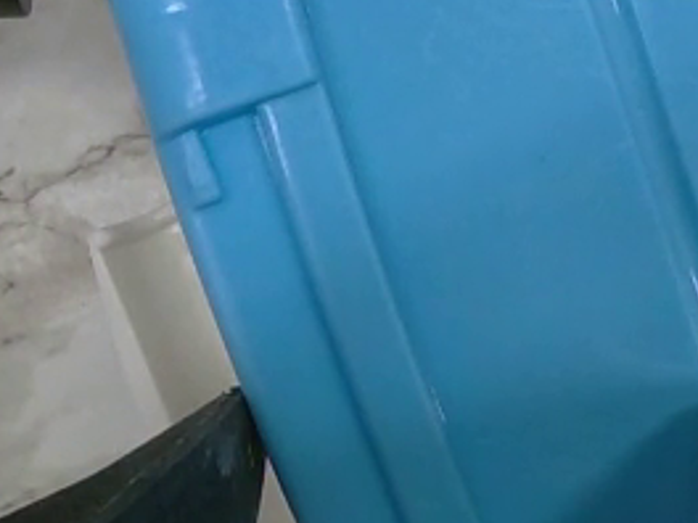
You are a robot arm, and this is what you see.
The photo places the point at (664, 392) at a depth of 5.5 in.
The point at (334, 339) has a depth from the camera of 5.4 in.
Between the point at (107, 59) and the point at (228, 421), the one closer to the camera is the point at (228, 421).
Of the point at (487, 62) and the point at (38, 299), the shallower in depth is the point at (487, 62).
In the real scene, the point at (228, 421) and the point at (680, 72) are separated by 3.0 in, point to point.
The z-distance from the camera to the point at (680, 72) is 5.4 in.
